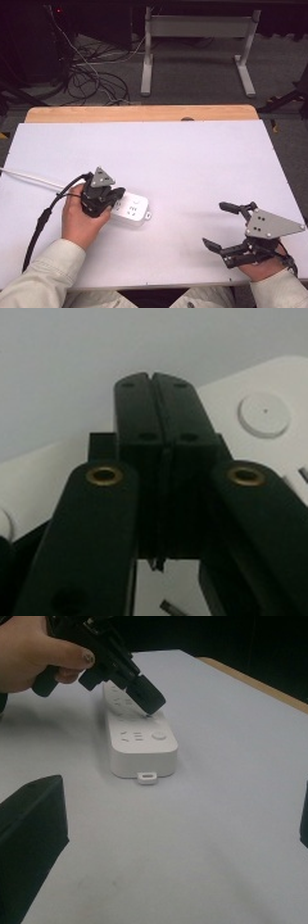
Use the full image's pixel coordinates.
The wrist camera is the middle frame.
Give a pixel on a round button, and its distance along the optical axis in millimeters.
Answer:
(262, 414), 126 millimeters

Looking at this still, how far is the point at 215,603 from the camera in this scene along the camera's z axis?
7.9cm

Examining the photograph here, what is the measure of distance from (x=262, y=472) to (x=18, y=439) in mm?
100

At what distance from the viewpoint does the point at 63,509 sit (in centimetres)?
6.8

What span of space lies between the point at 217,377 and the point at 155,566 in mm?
98

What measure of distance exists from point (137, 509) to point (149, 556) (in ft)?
0.074

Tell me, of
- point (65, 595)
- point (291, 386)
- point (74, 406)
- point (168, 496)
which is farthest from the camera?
point (74, 406)

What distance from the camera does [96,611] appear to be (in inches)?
2.05

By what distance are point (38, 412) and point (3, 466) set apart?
1.86 inches

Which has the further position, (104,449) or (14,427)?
(14,427)

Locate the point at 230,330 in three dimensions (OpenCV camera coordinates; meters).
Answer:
(0.033, -0.057, 0.182)

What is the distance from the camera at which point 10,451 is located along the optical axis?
0.487 feet

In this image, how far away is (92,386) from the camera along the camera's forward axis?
163 millimetres

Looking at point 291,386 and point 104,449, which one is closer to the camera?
point 104,449

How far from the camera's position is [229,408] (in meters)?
0.128

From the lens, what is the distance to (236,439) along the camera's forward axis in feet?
0.407

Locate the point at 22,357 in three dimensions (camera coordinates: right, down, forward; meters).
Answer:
(-0.054, -0.043, 0.166)

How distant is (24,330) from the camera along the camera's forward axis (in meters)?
0.173
